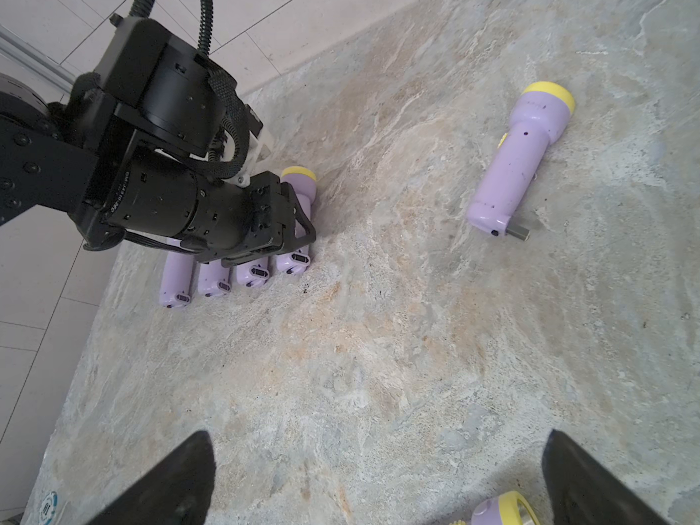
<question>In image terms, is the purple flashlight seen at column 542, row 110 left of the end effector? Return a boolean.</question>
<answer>False</answer>
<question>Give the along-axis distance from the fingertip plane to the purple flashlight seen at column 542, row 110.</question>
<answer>The purple flashlight seen at column 542, row 110: 9.4 in.</answer>
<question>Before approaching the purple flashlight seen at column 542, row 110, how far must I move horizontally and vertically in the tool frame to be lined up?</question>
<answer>Move the gripper 5.5 in to the right and 2.5 in up.</answer>
